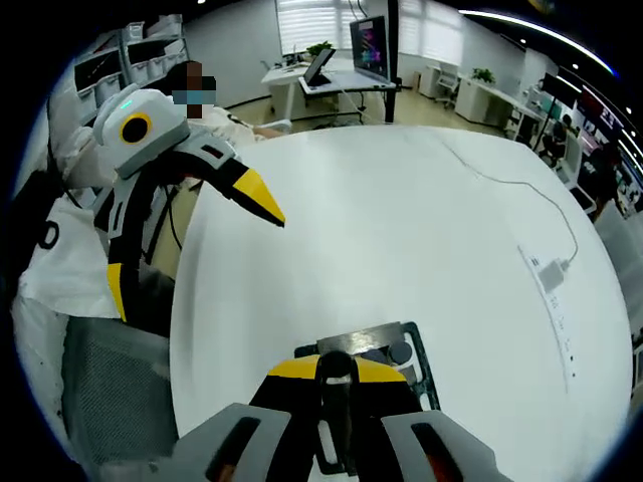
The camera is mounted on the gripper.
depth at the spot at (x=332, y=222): 30.3 centimeters.
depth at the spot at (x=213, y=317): 23.0 centimeters.
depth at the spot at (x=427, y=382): 17.7 centimeters.
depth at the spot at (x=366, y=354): 15.4 centimeters.
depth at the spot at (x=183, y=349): 20.5 centimeters.
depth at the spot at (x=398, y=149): 42.0 centimeters.
